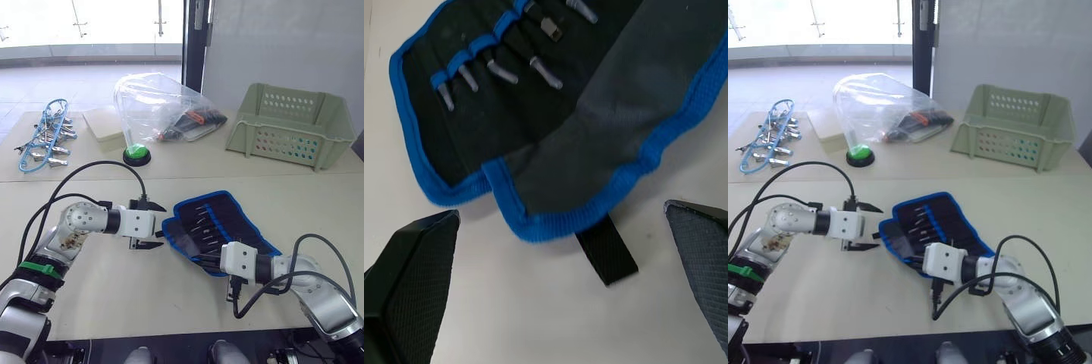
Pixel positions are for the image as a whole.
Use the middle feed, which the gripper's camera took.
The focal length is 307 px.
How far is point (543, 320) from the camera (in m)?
0.13
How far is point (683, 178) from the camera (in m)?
0.11
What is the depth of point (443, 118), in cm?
18.5
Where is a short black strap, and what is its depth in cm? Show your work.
Location: (607, 252)
Opposite edges: (590, 261), (623, 242)
Size in the image = √((623 − 590)² + (261 − 242)²) = 38 px
Real size ≈ 1.5 cm
Distance from the camera = focal length × real size / size in the image = 307 × 1.5 / 38 = 12.1 cm
